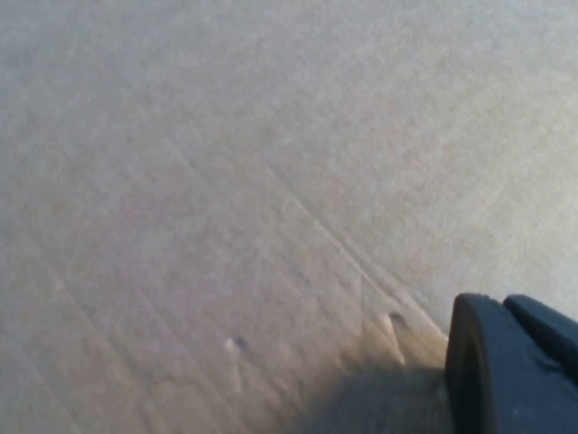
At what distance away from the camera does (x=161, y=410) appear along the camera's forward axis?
0.120 m

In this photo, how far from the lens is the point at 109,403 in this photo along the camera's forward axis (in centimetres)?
12.1

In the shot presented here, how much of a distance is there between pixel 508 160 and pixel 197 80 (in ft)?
0.295

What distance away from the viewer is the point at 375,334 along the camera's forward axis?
5.04 inches

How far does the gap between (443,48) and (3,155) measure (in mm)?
130

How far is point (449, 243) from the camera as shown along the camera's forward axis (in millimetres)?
139

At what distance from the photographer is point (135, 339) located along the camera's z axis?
0.415ft

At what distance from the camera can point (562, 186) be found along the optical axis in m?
0.148

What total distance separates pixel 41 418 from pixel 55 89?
0.293 feet

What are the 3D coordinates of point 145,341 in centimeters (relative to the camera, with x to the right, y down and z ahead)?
(-3.3, 2.7, 12.6)

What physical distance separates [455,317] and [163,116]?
93mm

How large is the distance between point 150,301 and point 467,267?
3.04 inches

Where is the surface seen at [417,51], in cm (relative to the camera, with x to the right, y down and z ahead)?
(3.8, -5.2, 16.8)

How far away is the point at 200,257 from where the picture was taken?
135 millimetres

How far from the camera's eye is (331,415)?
120mm

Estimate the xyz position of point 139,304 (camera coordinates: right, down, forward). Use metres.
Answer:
(-0.036, 0.020, 0.130)

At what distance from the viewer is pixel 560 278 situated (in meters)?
0.136

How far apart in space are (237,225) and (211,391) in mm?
40
